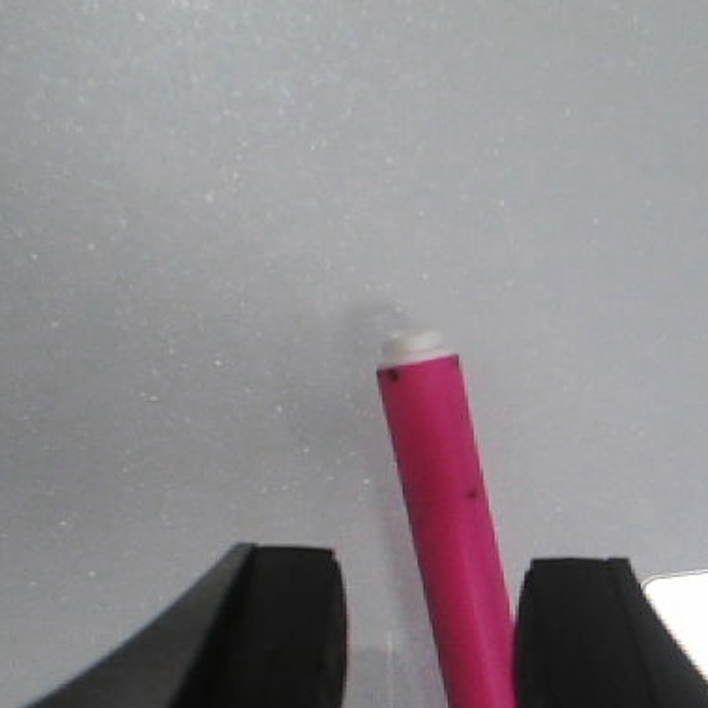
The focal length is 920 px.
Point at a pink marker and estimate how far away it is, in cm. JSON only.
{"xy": [420, 379], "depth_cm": 16.3}
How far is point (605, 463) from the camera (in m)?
0.184
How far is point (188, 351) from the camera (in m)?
0.175
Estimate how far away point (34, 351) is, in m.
0.172
